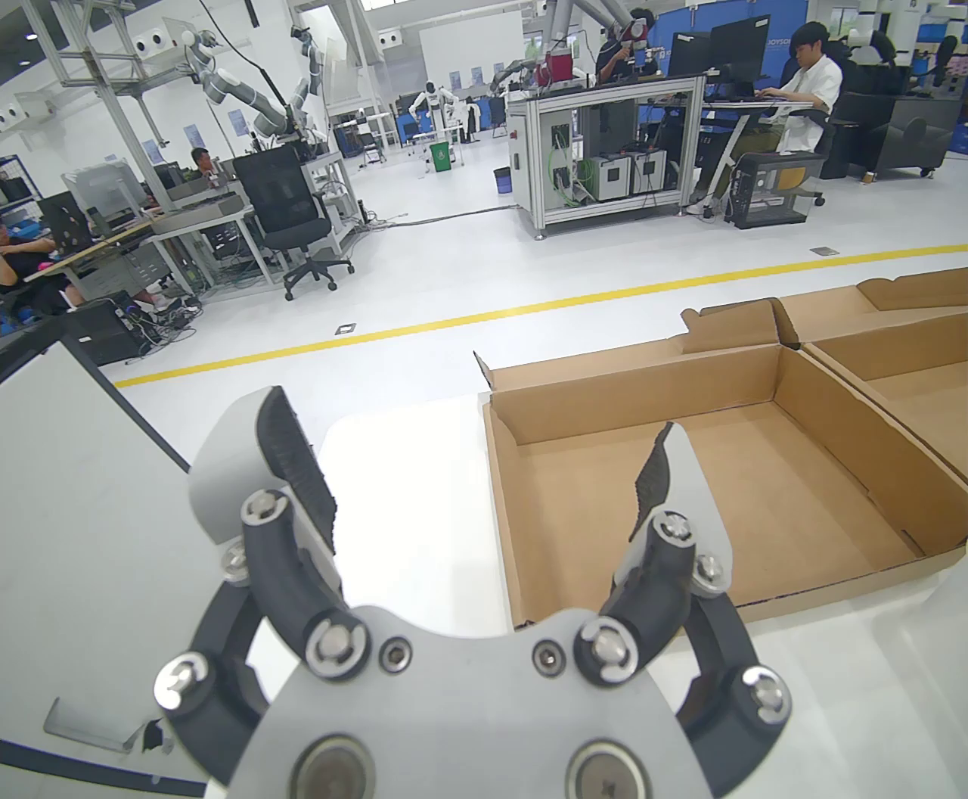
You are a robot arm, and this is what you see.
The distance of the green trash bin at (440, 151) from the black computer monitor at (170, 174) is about 140 inches.
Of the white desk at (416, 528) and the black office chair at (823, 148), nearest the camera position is the white desk.
